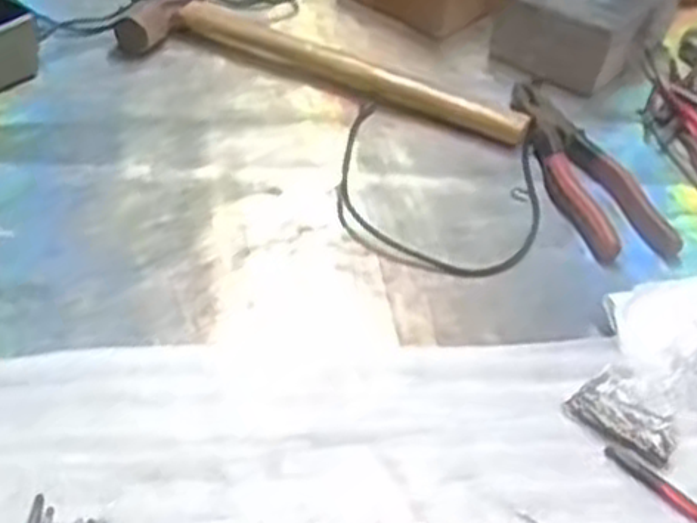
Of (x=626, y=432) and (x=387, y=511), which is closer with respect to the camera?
(x=387, y=511)

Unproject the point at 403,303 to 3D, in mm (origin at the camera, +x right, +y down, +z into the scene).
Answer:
(33, 25, 626)

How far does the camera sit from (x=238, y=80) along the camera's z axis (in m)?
0.791

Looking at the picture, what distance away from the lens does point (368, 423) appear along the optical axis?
0.548 meters

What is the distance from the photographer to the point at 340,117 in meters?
0.776

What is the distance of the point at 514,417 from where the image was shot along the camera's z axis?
566mm

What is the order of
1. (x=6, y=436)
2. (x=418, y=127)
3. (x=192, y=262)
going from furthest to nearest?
1. (x=418, y=127)
2. (x=192, y=262)
3. (x=6, y=436)

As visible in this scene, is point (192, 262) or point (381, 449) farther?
point (192, 262)

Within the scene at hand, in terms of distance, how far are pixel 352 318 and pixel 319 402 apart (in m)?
0.072

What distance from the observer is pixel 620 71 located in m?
0.898

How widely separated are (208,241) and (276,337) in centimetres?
9.3

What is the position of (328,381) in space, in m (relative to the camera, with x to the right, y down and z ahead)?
(-0.011, 0.066, 0.566)

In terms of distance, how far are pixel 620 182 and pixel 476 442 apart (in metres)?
0.283

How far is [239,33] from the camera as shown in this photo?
84.0 cm

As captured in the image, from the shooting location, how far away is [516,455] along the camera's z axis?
547 mm

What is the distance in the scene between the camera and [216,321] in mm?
600

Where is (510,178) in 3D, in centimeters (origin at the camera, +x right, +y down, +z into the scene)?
(11.6, -6.0, 75.7)

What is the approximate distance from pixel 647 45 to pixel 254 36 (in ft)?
1.134

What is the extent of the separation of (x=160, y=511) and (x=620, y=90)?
1.859 feet

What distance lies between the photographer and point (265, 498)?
19.61 inches

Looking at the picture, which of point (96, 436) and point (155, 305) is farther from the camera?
point (155, 305)

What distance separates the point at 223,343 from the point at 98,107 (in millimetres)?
256

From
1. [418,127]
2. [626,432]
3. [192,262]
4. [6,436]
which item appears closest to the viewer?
[6,436]
